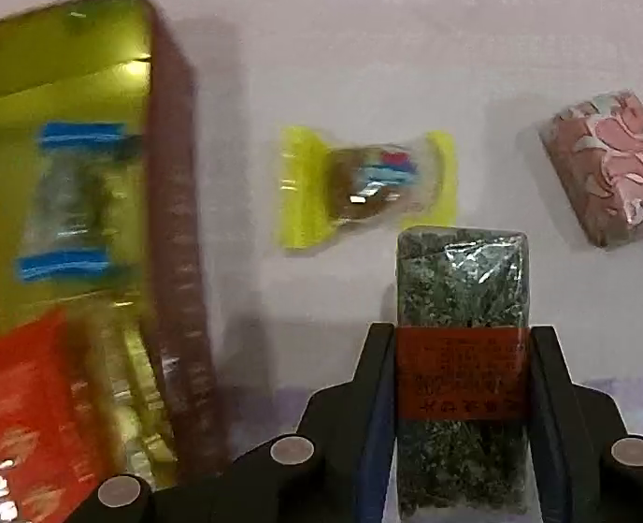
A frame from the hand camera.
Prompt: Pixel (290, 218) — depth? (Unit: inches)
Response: About 7.3 inches

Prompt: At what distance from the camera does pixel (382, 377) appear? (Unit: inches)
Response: About 4.0 inches

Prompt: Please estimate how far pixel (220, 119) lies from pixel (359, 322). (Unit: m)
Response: About 0.091 metres

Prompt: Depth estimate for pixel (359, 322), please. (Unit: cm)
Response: About 19.1 centimetres

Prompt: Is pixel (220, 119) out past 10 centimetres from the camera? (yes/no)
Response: Yes

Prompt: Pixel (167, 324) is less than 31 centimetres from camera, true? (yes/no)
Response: Yes

